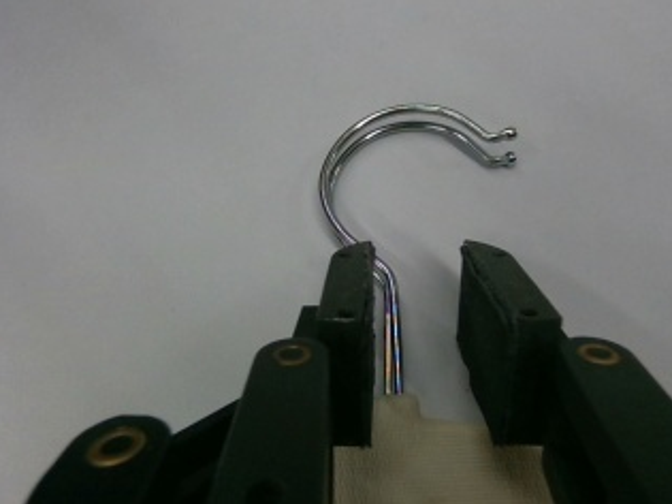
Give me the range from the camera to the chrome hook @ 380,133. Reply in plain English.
Looks like 13.4 centimeters.

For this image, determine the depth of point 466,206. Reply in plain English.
12.1 centimeters.

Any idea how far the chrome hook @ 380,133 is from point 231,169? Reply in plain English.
I'd say 4.4 centimeters.

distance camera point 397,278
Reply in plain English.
It's 11.6 centimeters away.

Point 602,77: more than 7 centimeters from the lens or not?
Yes.

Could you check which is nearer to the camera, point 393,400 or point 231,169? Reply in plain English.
Point 393,400 sits closer.

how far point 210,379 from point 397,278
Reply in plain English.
Somewhere around 5.1 centimeters.

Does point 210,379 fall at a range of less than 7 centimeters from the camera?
No.

